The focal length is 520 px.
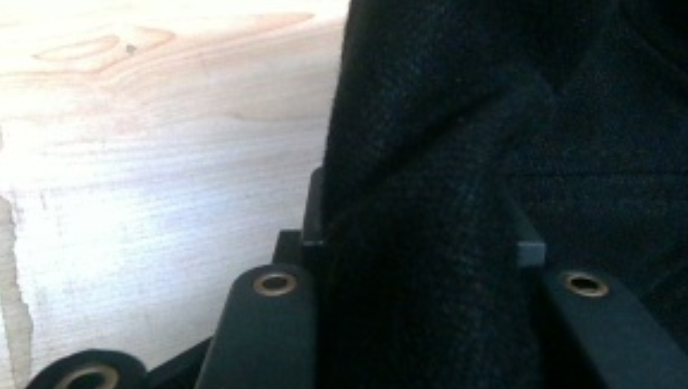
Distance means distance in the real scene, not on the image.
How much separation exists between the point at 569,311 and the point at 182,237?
17.3cm

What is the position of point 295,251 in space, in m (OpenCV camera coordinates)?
(-0.009, 0.010, 0.093)

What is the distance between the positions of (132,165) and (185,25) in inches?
3.10

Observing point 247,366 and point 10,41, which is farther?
point 10,41

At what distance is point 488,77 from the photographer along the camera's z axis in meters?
0.09

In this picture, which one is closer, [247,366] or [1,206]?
[247,366]

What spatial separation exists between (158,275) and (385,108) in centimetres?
15.6

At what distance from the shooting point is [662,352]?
0.205 ft

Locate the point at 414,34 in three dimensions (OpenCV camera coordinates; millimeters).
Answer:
(11, -25, 79)

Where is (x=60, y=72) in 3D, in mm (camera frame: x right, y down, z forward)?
(-126, -54, 229)

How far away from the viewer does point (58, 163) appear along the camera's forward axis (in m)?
0.21

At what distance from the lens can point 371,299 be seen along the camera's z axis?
7.5 cm

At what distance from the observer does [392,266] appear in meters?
0.07

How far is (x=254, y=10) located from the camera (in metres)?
0.26

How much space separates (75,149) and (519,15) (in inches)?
7.65

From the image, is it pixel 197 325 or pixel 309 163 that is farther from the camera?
pixel 309 163

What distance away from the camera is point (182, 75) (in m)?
0.24

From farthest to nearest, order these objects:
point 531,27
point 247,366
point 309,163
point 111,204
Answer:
point 309,163, point 111,204, point 531,27, point 247,366

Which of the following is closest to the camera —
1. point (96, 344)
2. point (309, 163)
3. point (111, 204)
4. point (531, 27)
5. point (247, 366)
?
point (247, 366)

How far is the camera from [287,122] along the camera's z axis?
0.24m

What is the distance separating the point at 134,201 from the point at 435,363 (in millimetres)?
178

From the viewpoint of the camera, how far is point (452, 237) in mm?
72

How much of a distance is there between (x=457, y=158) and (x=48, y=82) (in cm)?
21.3
